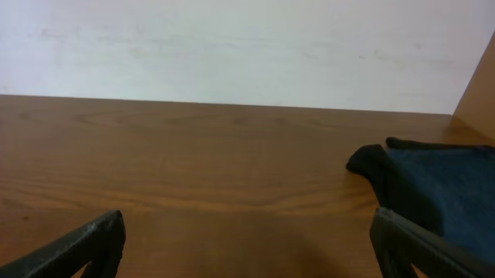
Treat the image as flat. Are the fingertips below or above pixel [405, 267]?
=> The fingertips appear above pixel [405, 267] in the image.
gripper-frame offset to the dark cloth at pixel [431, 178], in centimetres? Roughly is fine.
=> The TCP reaches the dark cloth at pixel [431, 178] after a tool-frame translation of 25 centimetres right, 12 centimetres down and 21 centimetres forward.
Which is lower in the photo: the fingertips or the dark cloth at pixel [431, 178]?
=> The fingertips are lower in the photo.
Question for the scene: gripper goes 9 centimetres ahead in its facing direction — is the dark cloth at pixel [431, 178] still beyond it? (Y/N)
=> Y
